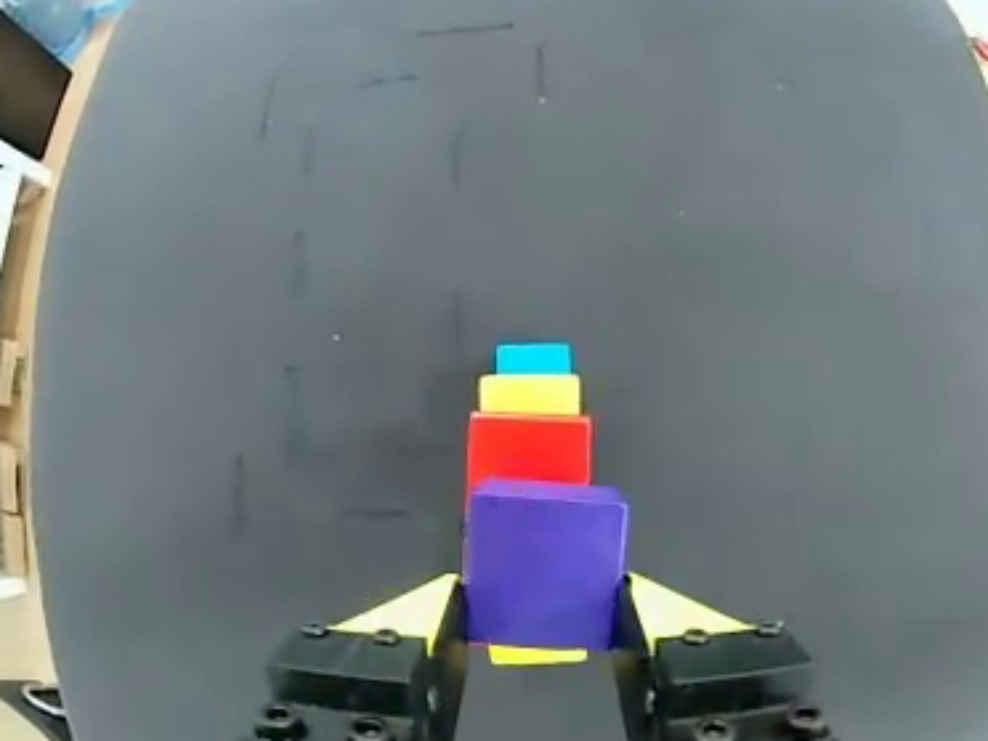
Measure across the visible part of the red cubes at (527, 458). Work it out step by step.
Physical size: about 3.0 cm
Opposite edges: (468, 458), (590, 458)
Size in the image = 590 - 468 = 122 px
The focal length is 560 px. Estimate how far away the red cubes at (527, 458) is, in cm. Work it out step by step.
Distance = focal length * physical size / size in the image = 560 * 3.0 / 122 = 13.8 cm
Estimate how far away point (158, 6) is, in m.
0.29
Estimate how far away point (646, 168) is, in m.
0.27
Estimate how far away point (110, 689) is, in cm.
23.6
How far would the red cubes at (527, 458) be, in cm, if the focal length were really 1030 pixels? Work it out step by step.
Distance = focal length * physical size / size in the image = 1030 * 3.0 / 122 = 25.3 cm
